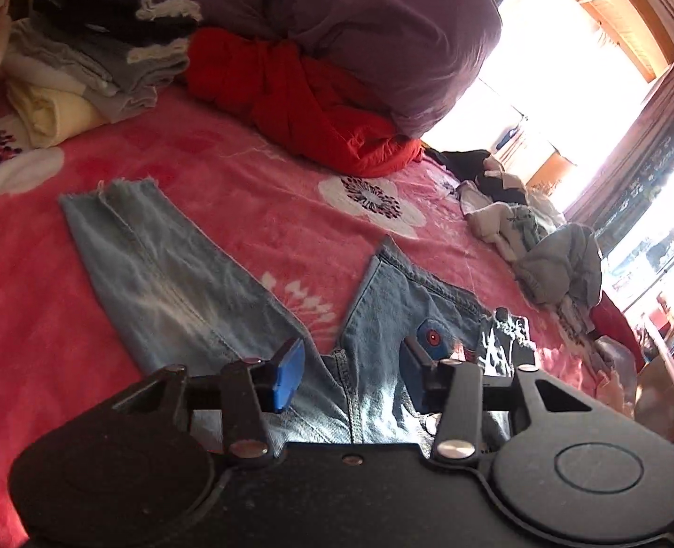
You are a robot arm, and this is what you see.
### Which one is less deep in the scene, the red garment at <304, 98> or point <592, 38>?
the red garment at <304, 98>

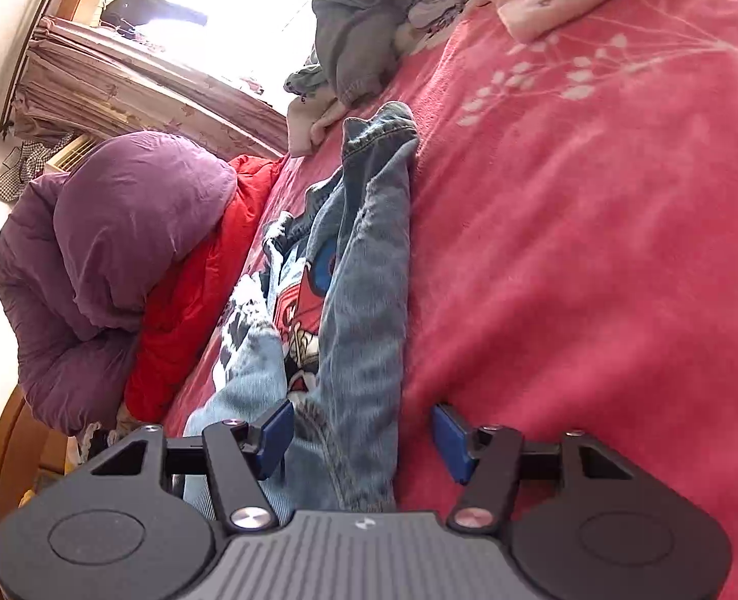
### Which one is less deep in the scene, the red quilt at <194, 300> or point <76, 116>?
the red quilt at <194, 300>

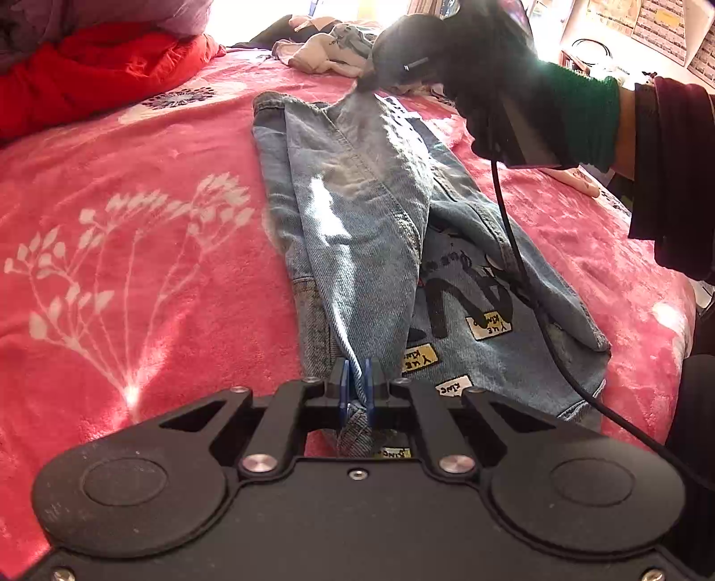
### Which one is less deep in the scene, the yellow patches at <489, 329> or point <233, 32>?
the yellow patches at <489, 329>

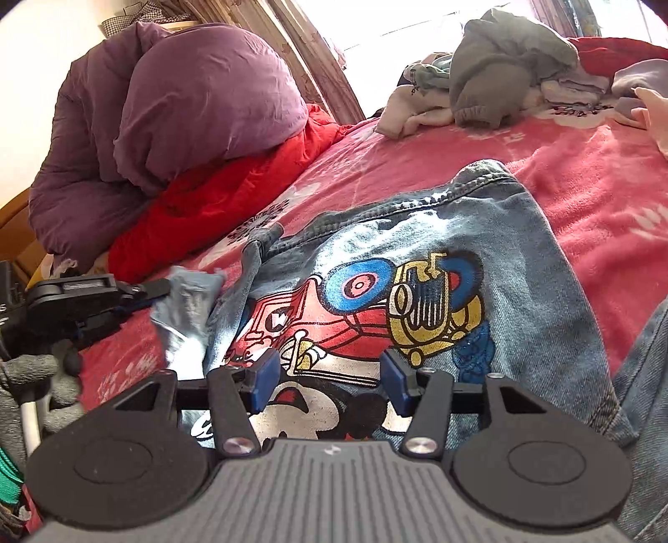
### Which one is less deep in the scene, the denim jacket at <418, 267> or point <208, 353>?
the denim jacket at <418, 267>

